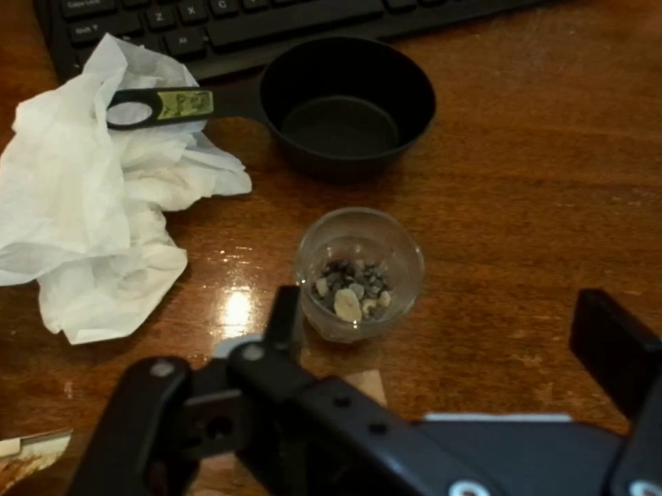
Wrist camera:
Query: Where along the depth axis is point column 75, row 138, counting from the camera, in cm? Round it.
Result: 23 cm
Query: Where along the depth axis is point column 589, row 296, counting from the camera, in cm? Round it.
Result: 15 cm
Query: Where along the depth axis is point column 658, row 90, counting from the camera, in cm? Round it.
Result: 34 cm
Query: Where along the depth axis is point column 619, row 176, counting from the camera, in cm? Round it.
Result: 31 cm
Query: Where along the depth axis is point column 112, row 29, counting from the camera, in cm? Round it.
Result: 29 cm
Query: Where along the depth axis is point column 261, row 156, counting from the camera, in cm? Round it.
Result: 29 cm
